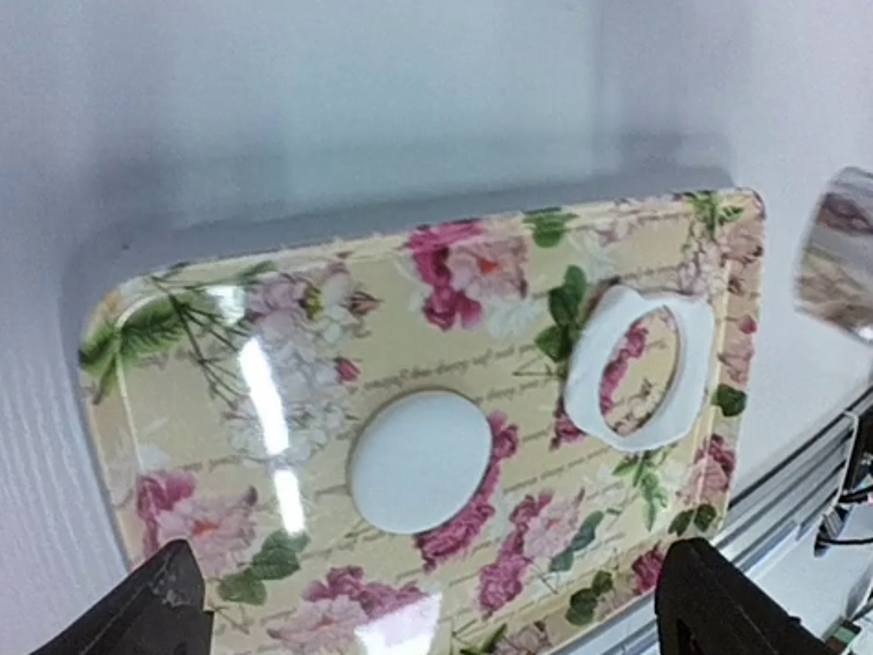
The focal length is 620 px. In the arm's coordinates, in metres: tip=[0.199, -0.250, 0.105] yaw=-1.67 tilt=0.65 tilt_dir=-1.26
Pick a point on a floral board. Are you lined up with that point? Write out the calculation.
Floral board: at (233, 373)
Going straight down, the gripper lands at: (250, 385)
Offset right in the picture ≈ -0.004 m
Offset up in the picture ≈ 0.005 m
Picture right, in the arm's axes = (cos(yaw), sin(yaw)) = (cos(-1.67), sin(-1.67)) = (-0.099, -0.995)
Picture up, in the arm's axes = (-sin(yaw), cos(yaw)) = (0.995, -0.099)
Move = offset right × picture right + offset up × picture up = -0.004 × (-0.099, -0.995) + 0.005 × (0.995, -0.099) = (0.005, 0.003) m
Target = tip + move = (0.199, -0.250) + (0.005, 0.003) = (0.204, -0.247) m
Length of the move = √(0.005² + 0.003²) = 0.006 m
Lined up (within 0.02 m)? 0.006 < 0.02, so yes
